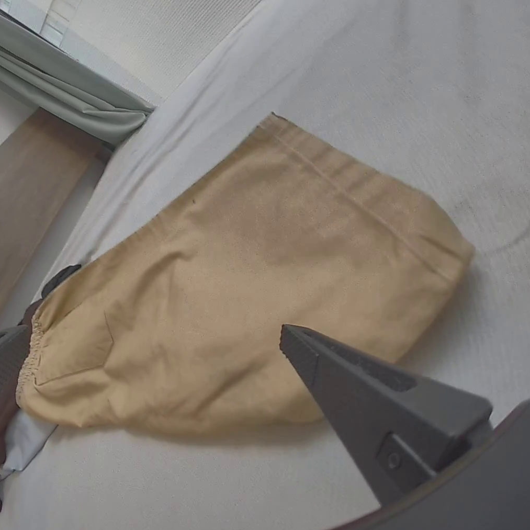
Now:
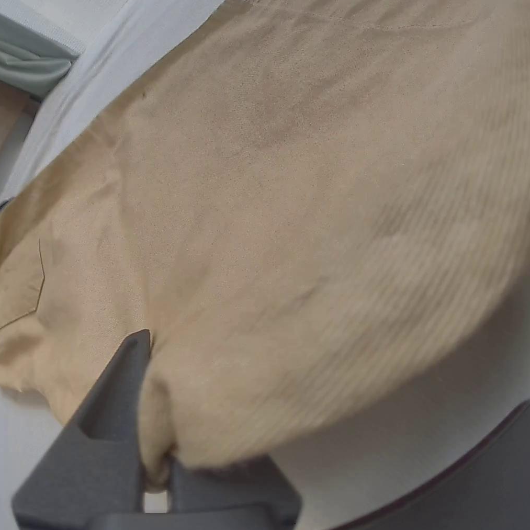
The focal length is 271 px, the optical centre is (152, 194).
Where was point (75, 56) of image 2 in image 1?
[149, 109]
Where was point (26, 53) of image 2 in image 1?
[102, 102]
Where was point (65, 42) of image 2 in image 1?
[141, 94]
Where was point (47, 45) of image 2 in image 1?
[123, 96]
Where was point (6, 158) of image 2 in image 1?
[73, 203]
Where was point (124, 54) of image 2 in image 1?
[206, 142]
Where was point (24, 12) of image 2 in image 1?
[102, 61]
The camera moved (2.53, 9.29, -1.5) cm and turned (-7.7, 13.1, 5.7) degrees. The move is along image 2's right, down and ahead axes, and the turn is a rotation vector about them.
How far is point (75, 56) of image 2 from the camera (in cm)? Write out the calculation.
Match in image 1: (149, 109)
Lens distortion: too large to triangulate
Depth by eye: about 115.1 cm
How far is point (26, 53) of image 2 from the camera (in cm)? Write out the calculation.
Match in image 1: (102, 102)
Lens distortion: too large to triangulate
Depth by eye: about 107.6 cm
